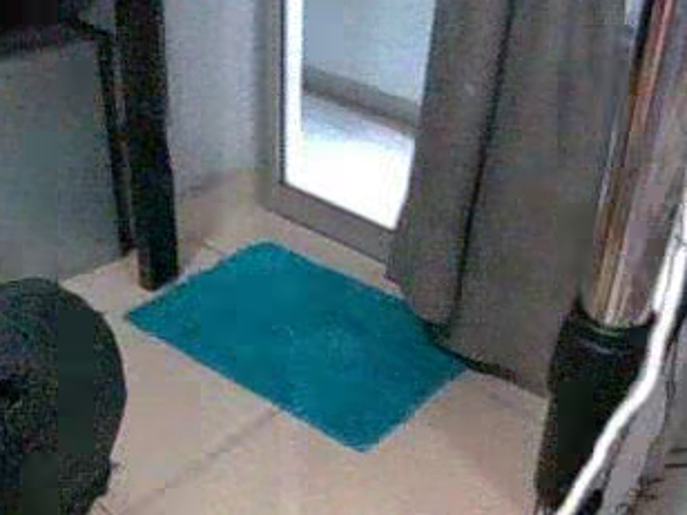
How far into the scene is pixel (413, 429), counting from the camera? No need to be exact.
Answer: 4ft.
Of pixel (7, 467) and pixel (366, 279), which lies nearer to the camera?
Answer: Pixel (7, 467).
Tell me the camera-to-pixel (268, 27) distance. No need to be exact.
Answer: 5ft.
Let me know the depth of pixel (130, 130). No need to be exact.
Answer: 5ft.
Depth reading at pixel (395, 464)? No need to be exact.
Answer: 4ft.
